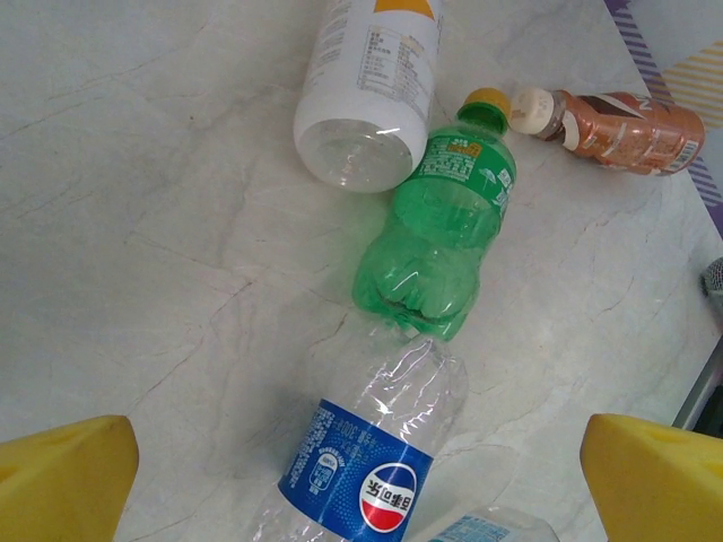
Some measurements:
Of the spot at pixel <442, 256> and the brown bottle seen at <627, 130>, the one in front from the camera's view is the spot at pixel <442, 256>.
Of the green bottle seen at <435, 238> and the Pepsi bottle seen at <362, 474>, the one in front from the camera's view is the Pepsi bottle.
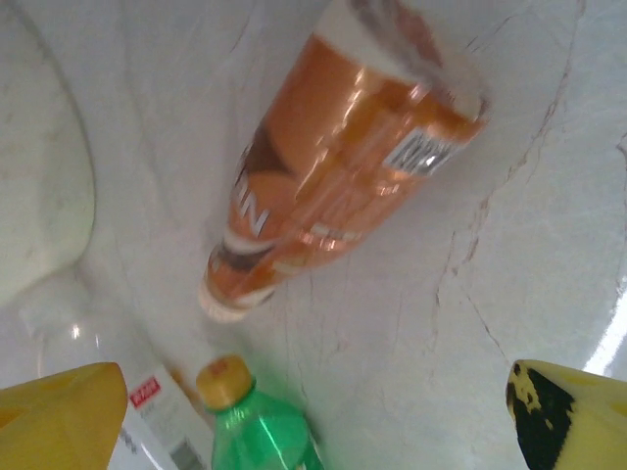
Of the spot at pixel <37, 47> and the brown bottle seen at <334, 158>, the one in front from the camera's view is the brown bottle seen at <334, 158>.
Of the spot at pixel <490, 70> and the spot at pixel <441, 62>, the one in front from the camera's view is the spot at pixel <441, 62>.
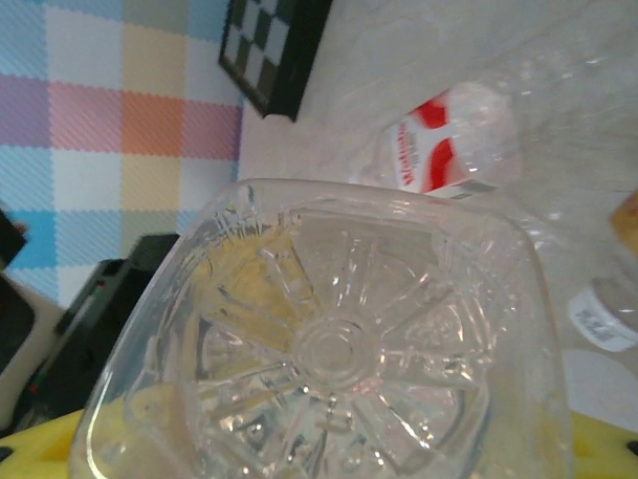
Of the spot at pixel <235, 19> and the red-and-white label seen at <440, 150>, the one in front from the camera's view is the red-and-white label seen at <440, 150>.
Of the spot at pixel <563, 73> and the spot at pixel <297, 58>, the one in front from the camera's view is the spot at pixel <563, 73>.
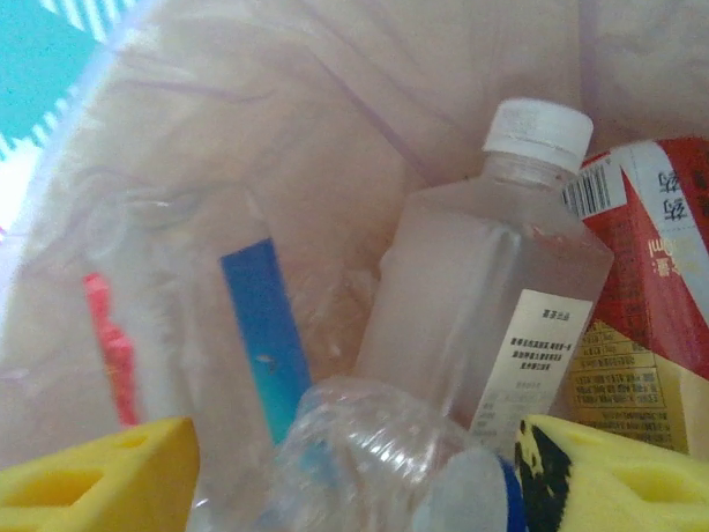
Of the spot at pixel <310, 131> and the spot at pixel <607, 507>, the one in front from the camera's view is the spot at pixel <607, 507>.
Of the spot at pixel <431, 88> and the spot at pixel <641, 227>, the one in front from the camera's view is the spot at pixel <641, 227>.
